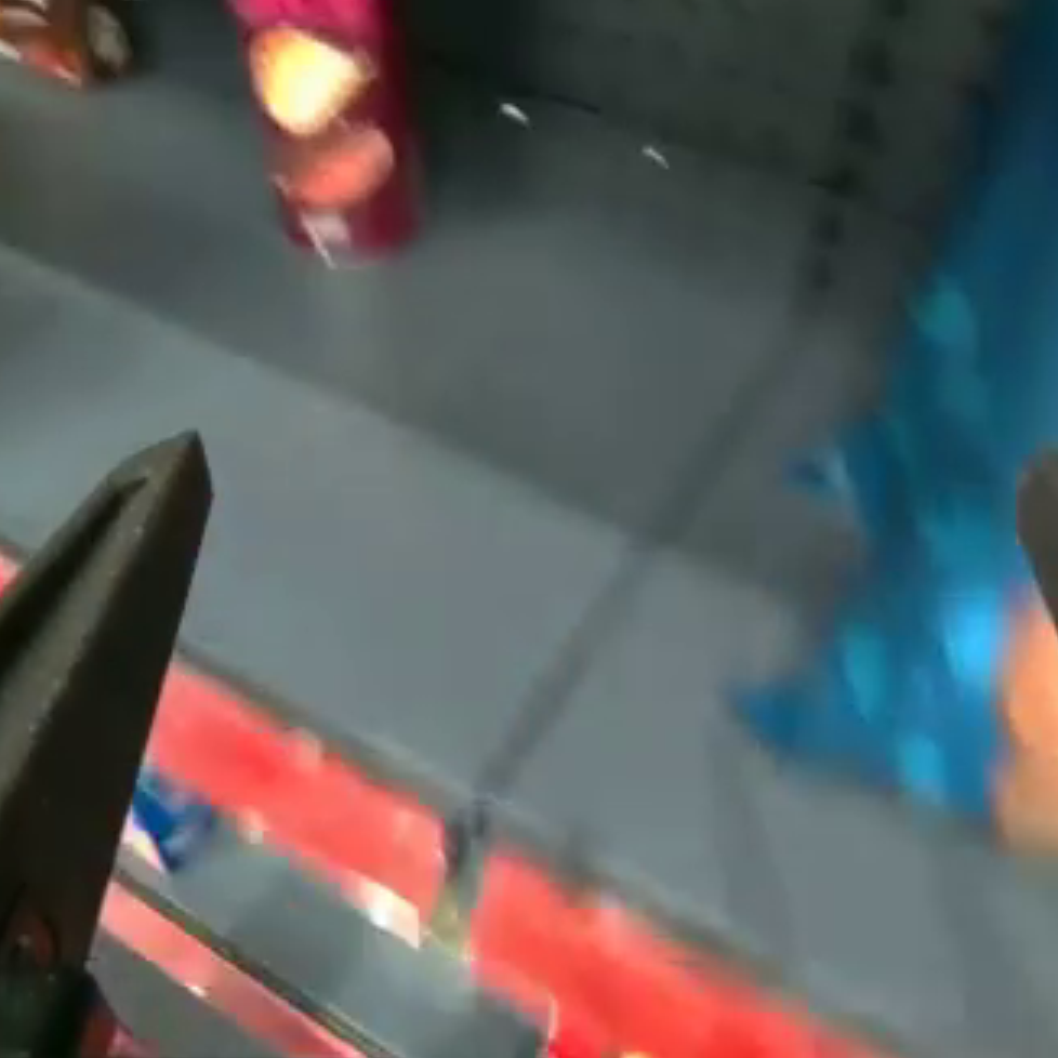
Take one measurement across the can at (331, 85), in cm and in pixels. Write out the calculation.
Actual size ≈ 6.1 cm
Edge pixels: (256, 97), (400, 75)
Apparent size = √((400 - 256)² + (97 - 75)²) = 146 px
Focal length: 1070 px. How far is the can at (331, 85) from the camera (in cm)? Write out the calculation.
Distance from the camera = focal length · actual size / apparent size = 1070 · 6.1 / 146 = 44.7 cm
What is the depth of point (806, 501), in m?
0.396
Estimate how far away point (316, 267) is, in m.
0.480
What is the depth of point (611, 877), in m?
0.302
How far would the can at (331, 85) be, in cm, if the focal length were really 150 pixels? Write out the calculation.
Distance from the camera = focal length · actual size / apparent size = 150 · 6.1 / 146 = 6.3 cm
